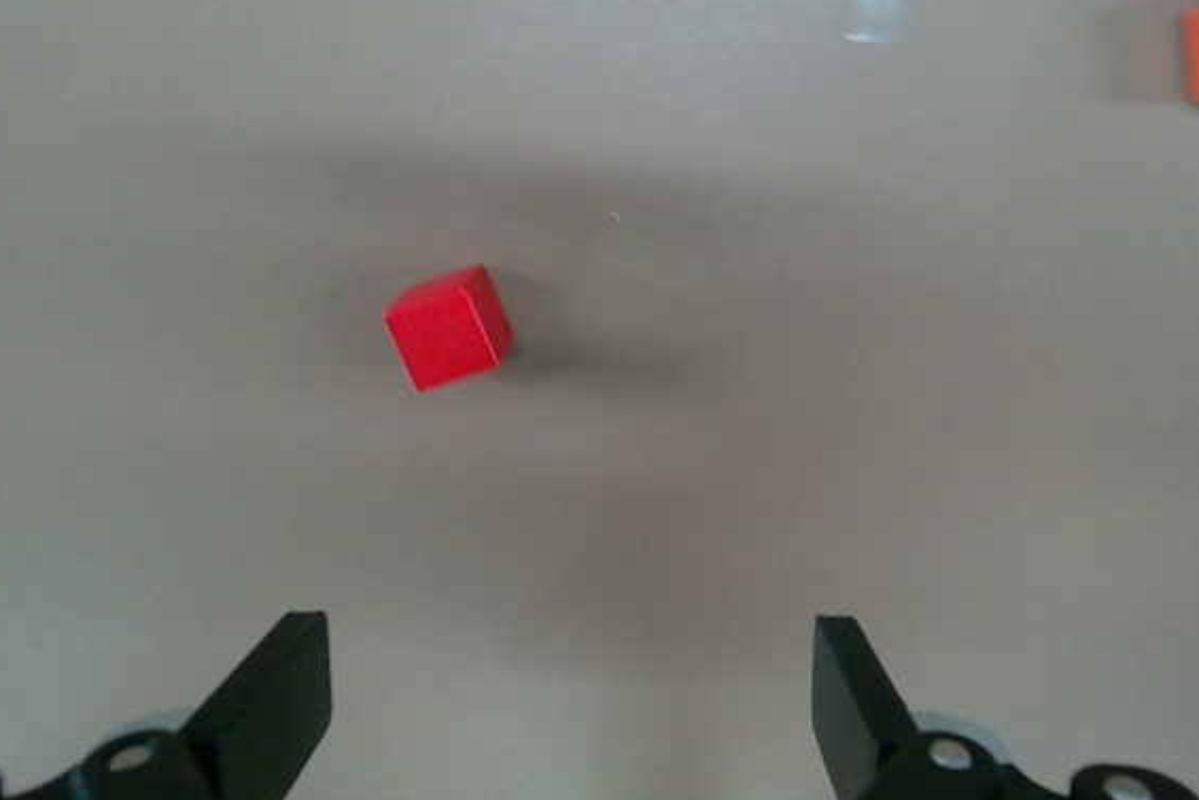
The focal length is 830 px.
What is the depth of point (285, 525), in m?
0.531
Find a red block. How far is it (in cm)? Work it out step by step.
Pixel: (446, 325)
Endpoints: (430, 281), (467, 374)
Size in pixels = sqrt((467 - 430)^2 + (374 - 281)^2) = 100 px
Actual size: about 5.4 cm
Depth = focal length * actual size / size in pixels = 830 * 5.4 / 100 = 44.8 cm
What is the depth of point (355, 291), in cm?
48.0
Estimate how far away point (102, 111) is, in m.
0.447
